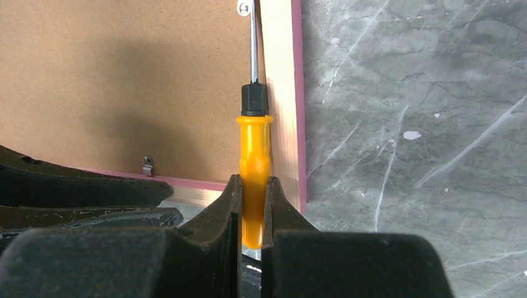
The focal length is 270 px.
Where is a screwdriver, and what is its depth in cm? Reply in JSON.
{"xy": [255, 119], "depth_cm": 13.4}
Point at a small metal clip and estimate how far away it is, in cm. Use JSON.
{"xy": [148, 161], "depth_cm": 20.5}
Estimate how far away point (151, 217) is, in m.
0.158
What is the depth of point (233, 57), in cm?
15.1
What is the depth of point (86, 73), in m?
0.193
